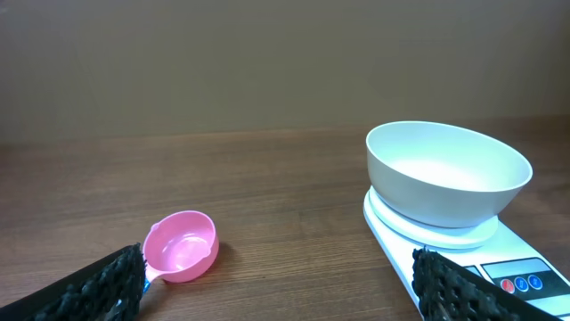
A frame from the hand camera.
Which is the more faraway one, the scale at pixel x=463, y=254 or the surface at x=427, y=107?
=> It's the surface at x=427, y=107.
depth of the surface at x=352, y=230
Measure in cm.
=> Around 36 centimeters.
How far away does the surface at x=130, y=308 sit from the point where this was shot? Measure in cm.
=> 9 centimeters.
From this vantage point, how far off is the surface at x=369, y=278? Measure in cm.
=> Roughly 29 centimeters from the viewpoint.
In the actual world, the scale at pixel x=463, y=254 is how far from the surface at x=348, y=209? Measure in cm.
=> Estimated: 14 centimeters.
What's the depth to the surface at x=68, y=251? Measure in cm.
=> It's roughly 32 centimeters from the lens.
